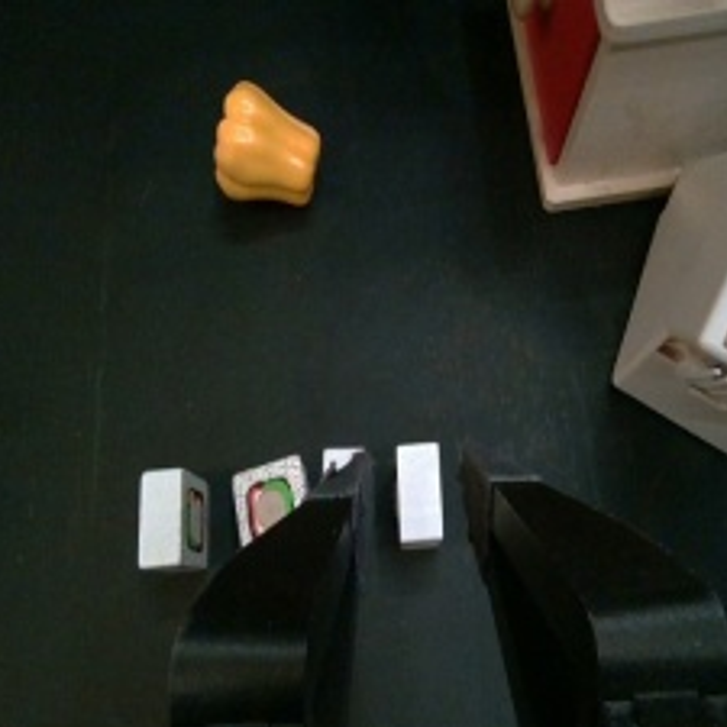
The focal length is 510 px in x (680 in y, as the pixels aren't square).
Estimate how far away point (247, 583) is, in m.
0.08
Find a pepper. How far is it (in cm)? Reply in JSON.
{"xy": [266, 147], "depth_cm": 29.7}
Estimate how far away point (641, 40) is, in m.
0.22
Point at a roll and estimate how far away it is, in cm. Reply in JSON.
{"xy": [266, 495], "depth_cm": 26.7}
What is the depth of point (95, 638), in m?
0.27
